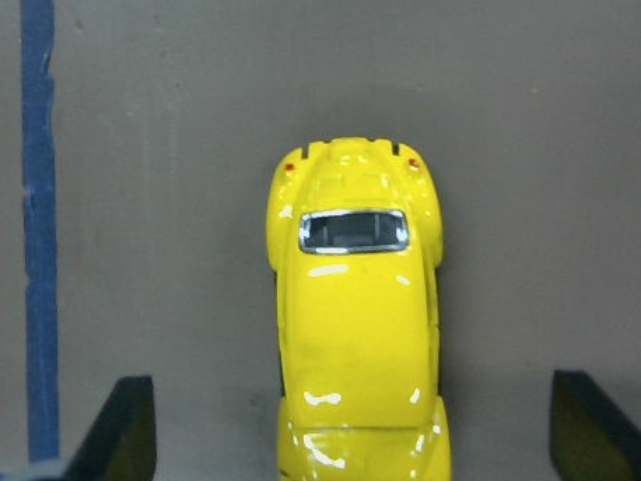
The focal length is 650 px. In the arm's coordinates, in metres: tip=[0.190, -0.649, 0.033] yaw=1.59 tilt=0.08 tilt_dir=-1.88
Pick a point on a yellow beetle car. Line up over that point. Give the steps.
Yellow beetle car: pixel (356, 242)
Where the gripper would land: (350, 391)
Error right in the image: about 0.003 m
Error up in the image: about 0.037 m
Image right, in the arm's axes = (cos(yaw), sin(yaw)) = (cos(1.59), sin(1.59)) = (-0.019, 1.000)
Image up, in the arm's axes = (-sin(yaw), cos(yaw)) = (-1.000, -0.019)
Move = error right * image right + error up * image up = 0.003 * (-0.019, 1.000) + 0.037 * (-1.000, -0.019) = (-0.037, 0.002) m
New position = tip + move = (0.190, -0.649) + (-0.037, 0.002) = (0.153, -0.647) m
Length of the move = sqrt((-0.037)^2 + 0.002^2) = 0.037 m
Lined up already (within 0.02 m)? 0.037 >= 0.02, so no
